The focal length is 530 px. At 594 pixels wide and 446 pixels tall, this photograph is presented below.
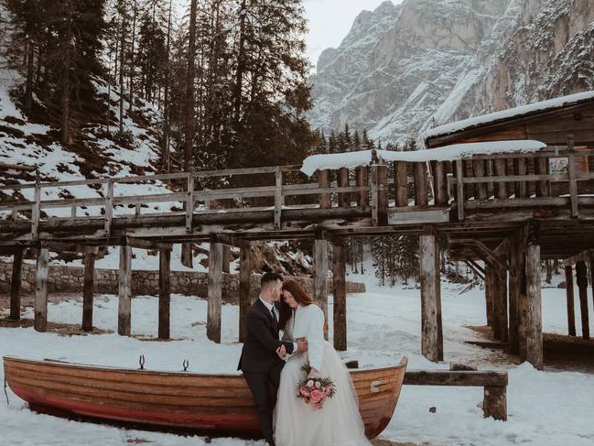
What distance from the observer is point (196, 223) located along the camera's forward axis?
15.2 metres

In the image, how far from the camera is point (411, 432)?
736 cm

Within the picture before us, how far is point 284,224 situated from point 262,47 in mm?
19246

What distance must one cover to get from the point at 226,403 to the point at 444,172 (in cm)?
874

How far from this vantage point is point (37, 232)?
658 inches

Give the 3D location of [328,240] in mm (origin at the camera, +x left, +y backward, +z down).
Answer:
(-835, -14215, 464)

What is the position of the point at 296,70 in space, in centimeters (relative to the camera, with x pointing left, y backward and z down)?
(5, -3106, -890)

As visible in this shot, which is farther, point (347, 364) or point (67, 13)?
point (67, 13)

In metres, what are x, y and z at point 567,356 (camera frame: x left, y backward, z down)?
(-7.99, -15.67, 3.95)

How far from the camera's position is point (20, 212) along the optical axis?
25766 millimetres

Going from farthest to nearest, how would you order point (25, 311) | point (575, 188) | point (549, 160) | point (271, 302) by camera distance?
1. point (25, 311)
2. point (549, 160)
3. point (575, 188)
4. point (271, 302)

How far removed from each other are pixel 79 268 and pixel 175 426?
18.3 meters

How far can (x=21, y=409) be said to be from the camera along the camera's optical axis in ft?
26.6

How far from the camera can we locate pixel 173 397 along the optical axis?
6.68 m

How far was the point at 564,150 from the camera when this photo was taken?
41.1ft

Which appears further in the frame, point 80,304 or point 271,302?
point 80,304

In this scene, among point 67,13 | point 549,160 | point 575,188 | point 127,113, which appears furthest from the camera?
point 127,113

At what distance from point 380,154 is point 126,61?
162 feet

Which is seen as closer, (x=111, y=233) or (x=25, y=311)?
(x=111, y=233)

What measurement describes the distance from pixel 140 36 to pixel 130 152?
28.0 m

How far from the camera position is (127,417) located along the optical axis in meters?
7.13

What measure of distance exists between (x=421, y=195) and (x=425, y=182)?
32 centimetres

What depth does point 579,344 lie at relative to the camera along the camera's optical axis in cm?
1988
